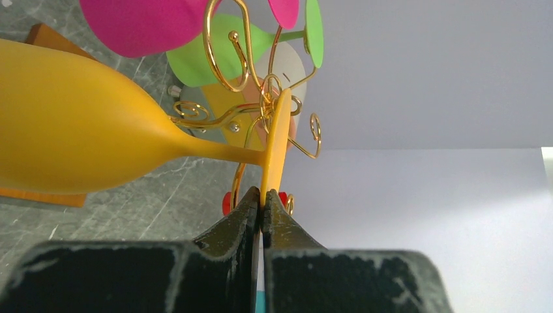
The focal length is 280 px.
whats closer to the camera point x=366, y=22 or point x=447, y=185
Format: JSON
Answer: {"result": "point x=366, y=22"}
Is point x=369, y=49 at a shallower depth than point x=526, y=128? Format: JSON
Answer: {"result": true}
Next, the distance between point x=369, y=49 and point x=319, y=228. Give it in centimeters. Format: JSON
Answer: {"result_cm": 56.3}
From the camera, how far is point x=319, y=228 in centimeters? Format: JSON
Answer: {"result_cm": 92.5}
